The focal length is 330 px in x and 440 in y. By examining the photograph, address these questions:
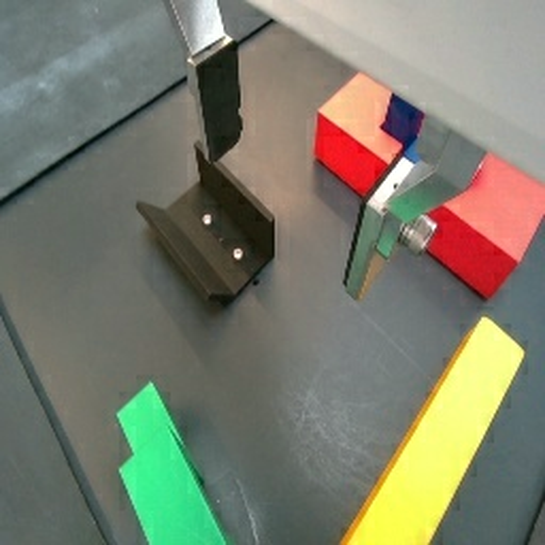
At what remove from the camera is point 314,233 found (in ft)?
1.228

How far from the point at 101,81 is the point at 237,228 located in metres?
0.255

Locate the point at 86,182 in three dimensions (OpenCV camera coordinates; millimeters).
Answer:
(-224, -84, 410)

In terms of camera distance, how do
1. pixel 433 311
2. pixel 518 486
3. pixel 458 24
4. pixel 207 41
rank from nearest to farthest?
pixel 458 24 < pixel 207 41 < pixel 518 486 < pixel 433 311

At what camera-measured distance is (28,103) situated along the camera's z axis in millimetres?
402

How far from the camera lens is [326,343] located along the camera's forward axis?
31.7cm

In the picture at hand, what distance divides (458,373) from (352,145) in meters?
0.205

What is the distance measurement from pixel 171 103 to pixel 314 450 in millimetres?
397

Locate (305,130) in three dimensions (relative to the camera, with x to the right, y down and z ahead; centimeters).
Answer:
(5.3, -14.4, 44.9)

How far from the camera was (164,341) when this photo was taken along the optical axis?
1.047ft

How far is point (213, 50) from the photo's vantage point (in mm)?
156

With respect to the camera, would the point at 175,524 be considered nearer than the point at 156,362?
Yes

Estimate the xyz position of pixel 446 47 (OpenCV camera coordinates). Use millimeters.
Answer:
(30, -29, 56)

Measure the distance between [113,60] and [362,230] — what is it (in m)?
0.454

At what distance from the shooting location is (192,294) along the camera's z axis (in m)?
0.341

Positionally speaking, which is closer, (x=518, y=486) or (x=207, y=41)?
(x=207, y=41)

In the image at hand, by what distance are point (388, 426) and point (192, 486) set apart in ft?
0.593

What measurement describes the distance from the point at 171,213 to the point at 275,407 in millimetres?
202

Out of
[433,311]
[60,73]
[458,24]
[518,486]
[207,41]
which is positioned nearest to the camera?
[458,24]

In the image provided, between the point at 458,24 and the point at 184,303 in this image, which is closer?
the point at 458,24

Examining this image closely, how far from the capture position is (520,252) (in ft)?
0.965

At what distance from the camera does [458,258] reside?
33.5 cm

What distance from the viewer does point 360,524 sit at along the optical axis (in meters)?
0.221
